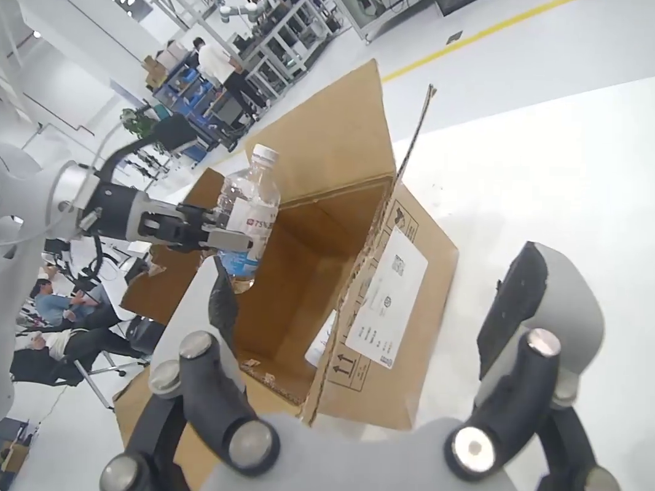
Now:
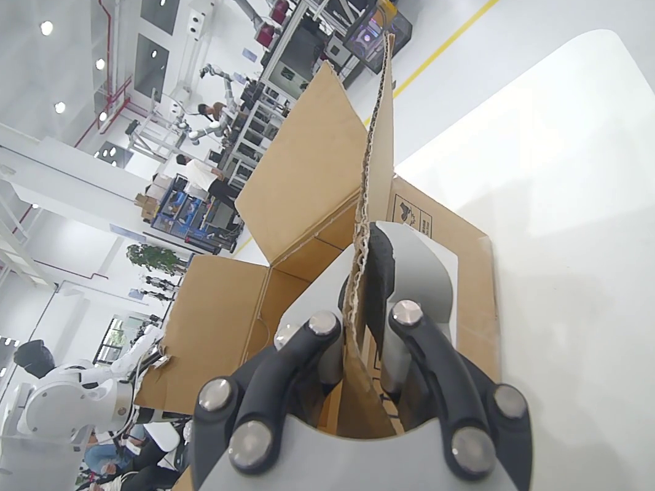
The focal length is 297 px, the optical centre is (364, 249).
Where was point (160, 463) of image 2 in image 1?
[112, 328]
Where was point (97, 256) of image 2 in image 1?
[89, 109]
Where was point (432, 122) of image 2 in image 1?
[484, 91]
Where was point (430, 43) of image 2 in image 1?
[512, 6]
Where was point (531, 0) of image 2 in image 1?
[634, 5]
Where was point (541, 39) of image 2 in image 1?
[629, 50]
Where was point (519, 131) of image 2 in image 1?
[620, 140]
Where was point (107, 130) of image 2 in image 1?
out of view
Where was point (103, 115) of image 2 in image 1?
out of view
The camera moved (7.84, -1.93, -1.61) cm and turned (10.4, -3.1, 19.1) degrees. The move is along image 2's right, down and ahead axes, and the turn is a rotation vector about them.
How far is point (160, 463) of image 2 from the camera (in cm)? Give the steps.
In image 1: (112, 328)
Lens distortion: too large to triangulate
Depth ≈ 244.5 cm
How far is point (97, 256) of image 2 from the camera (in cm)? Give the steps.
In image 1: (89, 109)
Lens distortion: too large to triangulate
Depth ≈ 462.1 cm
